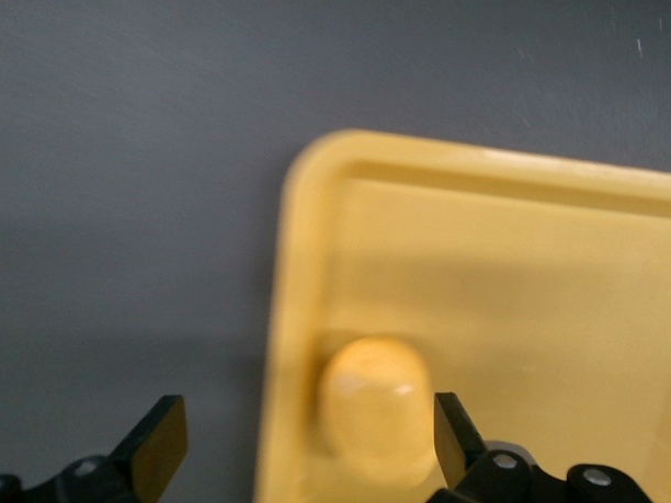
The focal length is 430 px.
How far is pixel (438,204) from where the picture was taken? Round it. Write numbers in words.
ten inches

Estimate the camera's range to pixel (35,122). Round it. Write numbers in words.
nine inches

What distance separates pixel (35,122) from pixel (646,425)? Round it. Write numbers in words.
seventeen inches

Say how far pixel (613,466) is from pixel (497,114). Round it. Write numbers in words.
ten inches

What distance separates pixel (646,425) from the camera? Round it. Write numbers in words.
eleven inches

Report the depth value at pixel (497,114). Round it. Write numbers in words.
ten inches

